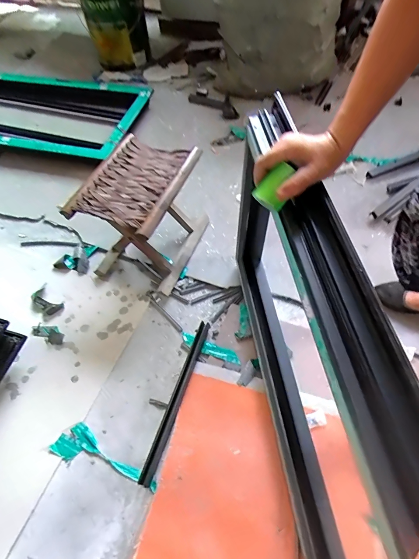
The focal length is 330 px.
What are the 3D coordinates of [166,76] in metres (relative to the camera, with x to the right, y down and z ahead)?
(-0.204, -0.960, 1.549)

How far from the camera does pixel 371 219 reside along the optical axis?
3.426 feet

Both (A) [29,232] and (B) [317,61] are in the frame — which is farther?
(B) [317,61]

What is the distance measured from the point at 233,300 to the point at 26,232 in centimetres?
74.2

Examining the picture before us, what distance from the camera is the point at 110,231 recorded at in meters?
0.984

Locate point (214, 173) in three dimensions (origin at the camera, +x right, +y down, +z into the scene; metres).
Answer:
(0.017, -0.385, 1.188)

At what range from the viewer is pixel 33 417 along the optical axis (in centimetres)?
77.6

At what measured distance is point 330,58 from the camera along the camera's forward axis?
1.408m

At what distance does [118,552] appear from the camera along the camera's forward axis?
642 mm

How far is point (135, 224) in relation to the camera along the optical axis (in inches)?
29.76

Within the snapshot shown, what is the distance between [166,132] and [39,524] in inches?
51.49

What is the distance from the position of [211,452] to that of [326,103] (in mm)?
1404

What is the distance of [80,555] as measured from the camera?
0.642m

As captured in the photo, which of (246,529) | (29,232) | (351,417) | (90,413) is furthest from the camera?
(29,232)

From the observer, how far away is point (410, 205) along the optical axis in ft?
1.624

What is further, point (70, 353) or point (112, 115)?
point (112, 115)

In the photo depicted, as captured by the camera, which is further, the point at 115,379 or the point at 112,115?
the point at 112,115

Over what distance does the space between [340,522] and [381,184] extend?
1.021 meters

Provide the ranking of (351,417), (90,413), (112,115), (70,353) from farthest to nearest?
(112,115)
(70,353)
(90,413)
(351,417)

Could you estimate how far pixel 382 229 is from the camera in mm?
1020

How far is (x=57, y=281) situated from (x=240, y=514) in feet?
2.534

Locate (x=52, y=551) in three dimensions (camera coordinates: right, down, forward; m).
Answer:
(-0.309, 0.537, 0.646)

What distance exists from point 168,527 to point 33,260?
33.38 inches
